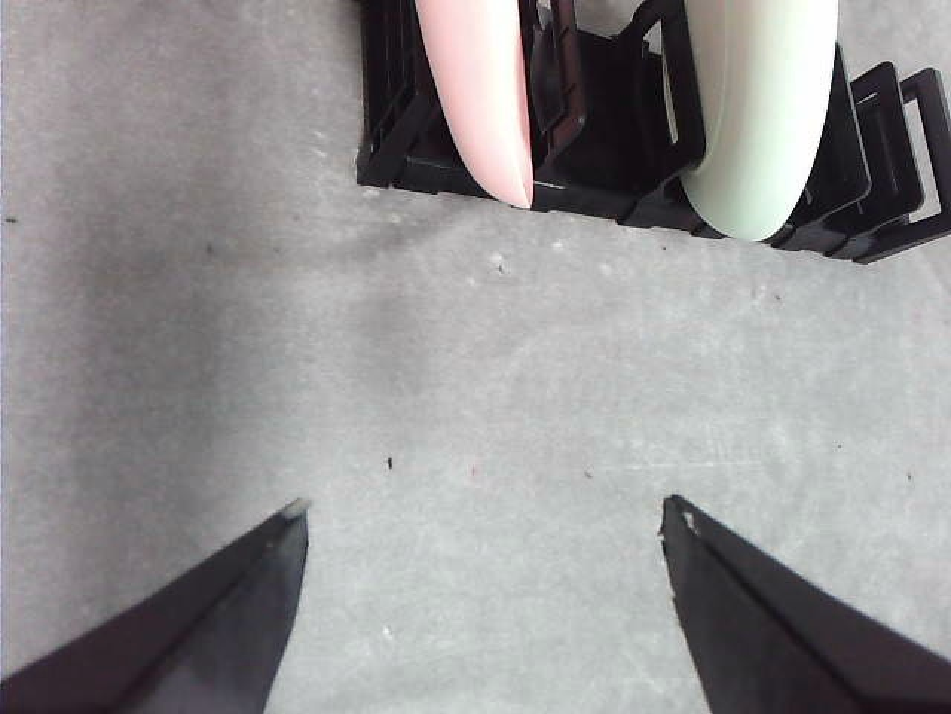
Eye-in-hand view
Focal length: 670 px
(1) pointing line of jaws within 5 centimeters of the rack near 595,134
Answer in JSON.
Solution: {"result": false}
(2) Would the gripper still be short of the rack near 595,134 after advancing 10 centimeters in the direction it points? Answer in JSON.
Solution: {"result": true}
